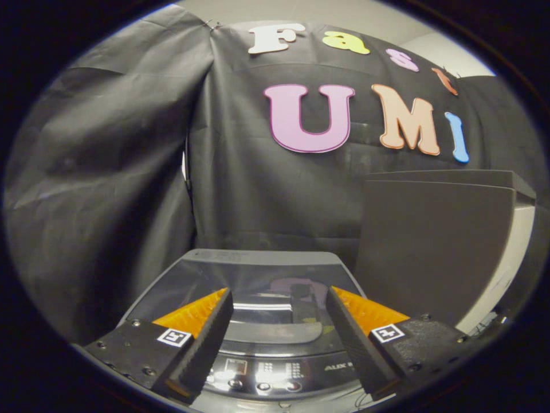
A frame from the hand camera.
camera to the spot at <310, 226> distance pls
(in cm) 61.3 cm
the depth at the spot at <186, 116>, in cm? 49.0 cm
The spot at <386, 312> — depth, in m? 0.083 m
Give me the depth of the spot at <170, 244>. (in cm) 46.6 cm
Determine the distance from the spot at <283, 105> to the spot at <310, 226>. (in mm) 484 mm
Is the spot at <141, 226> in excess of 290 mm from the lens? yes
